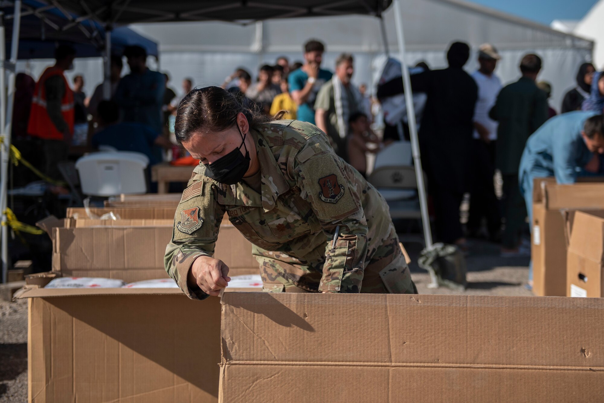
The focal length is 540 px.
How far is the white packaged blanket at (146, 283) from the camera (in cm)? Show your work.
Edge pixels: (122, 286), (178, 286)
True size ≈ 23.7 cm
Size in pixels = 178 − 122 = 56 px
Depth = focal length × true size / size in pixels = 540 × 23.7 / 56 = 228.5 cm
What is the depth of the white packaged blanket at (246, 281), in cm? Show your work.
Edge pixels: (228, 282), (262, 282)
True size ≈ 14.7 cm
Size in pixels = 262 − 228 = 34 px
Depth = focal length × true size / size in pixels = 540 × 14.7 / 34 = 233.5 cm
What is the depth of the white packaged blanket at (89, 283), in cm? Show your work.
Edge pixels: (48, 283), (124, 283)
True size ≈ 32.1 cm
Size in pixels = 124 − 48 = 76 px
Depth = focal length × true size / size in pixels = 540 × 32.1 / 76 = 228.1 cm
